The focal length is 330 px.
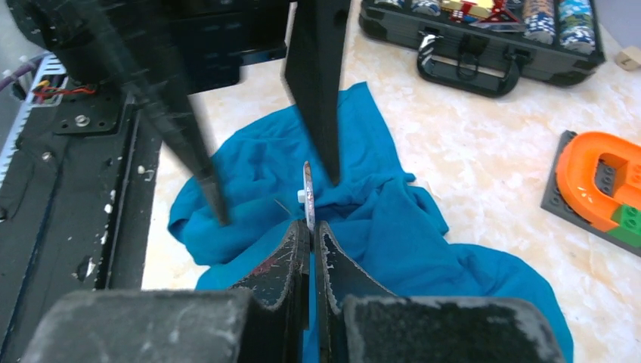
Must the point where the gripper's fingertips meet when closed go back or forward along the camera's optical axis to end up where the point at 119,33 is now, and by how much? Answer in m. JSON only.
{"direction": "back", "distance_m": 0.041}

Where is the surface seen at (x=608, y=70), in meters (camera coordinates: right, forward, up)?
(0.440, 0.495, 0.173)

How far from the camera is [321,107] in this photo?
0.502 feet

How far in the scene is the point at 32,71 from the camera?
16.72 inches

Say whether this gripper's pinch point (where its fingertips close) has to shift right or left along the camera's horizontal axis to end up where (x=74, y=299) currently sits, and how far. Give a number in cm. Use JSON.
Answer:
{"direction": "left", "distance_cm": 2.2}

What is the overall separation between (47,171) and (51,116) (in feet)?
0.268

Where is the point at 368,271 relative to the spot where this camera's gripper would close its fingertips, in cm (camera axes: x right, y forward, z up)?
(4.6, 13.6, -5.6)

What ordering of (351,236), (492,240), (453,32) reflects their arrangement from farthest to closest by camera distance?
(453,32), (492,240), (351,236)

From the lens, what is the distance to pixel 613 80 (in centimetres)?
48.5

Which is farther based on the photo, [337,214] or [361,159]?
[361,159]

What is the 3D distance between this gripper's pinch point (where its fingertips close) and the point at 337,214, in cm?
18.7

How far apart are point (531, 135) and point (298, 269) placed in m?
0.442

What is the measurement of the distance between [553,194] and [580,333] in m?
0.146

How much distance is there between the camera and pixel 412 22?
1.474ft

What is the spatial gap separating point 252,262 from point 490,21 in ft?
1.455

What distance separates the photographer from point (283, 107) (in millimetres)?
421

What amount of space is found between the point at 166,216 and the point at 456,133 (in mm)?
357

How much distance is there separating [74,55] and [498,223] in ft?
1.667

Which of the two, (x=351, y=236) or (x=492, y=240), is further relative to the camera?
(x=492, y=240)

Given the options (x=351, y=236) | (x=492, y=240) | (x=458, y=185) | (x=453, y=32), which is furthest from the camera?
(x=453, y=32)

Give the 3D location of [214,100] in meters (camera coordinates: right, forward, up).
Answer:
(-0.138, 0.421, 0.107)

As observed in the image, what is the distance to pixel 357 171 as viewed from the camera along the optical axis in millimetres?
352

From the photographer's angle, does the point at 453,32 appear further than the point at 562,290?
Yes

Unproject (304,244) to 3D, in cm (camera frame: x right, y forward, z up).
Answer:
(-0.6, 11.1, -2.1)

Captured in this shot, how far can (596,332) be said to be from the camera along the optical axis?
30.6cm

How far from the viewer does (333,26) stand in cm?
13.9

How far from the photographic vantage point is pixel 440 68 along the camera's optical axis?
45.1 centimetres
